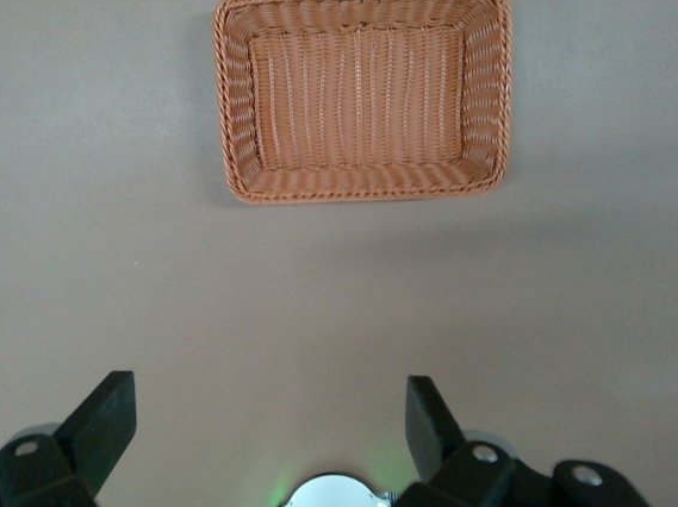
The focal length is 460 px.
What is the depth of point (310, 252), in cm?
64.9
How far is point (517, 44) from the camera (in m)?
0.59
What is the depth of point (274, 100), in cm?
60.1
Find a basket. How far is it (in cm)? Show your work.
Pixel: (361, 91)
Endpoints: (219, 98), (509, 87)
Size in the image = √((509 − 219)² + (98 − 87)²) = 290 px
Real size ≈ 34.1 cm
Depth = focal length × real size / size in the image = 460 × 34.1 / 290 = 54.1 cm
